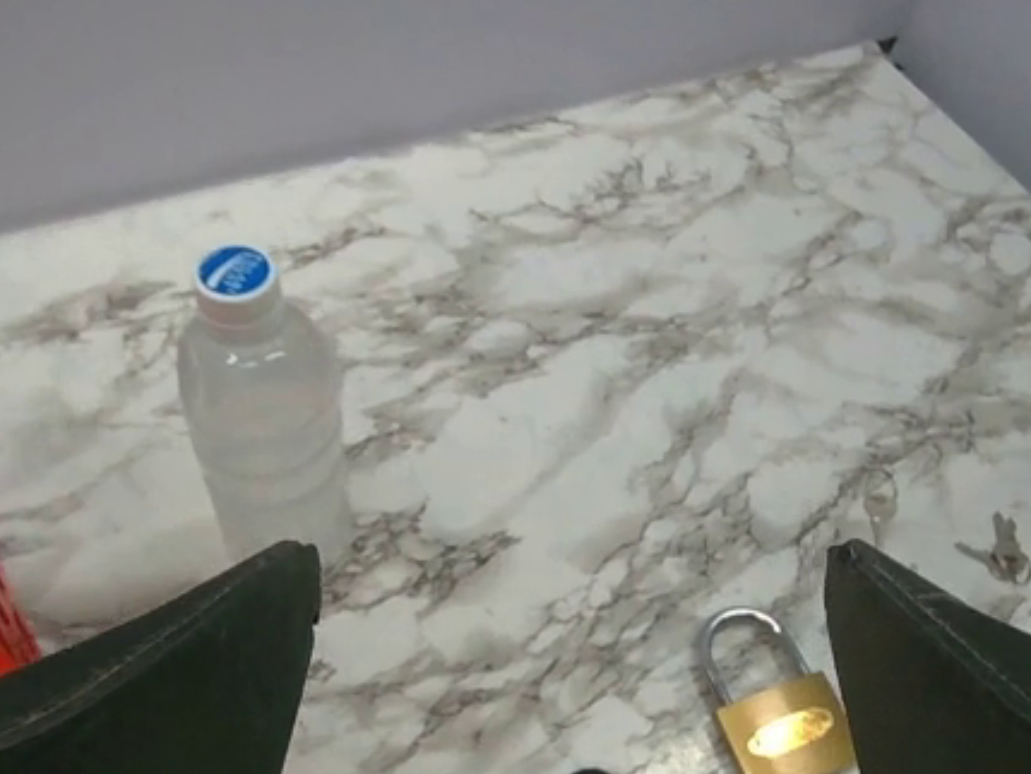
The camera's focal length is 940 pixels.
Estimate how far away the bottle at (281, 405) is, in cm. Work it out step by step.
Physical size ≈ 6.0 cm
Opposite edges: (185, 411), (339, 402)
Size in the image = √((339 - 185)² + (411 - 402)²) = 154 px
Distance = focal length · physical size / size in the image = 940 · 6.0 / 154 = 36.6 cm
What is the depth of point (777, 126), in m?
0.794
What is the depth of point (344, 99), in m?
0.652
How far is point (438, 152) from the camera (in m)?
0.703
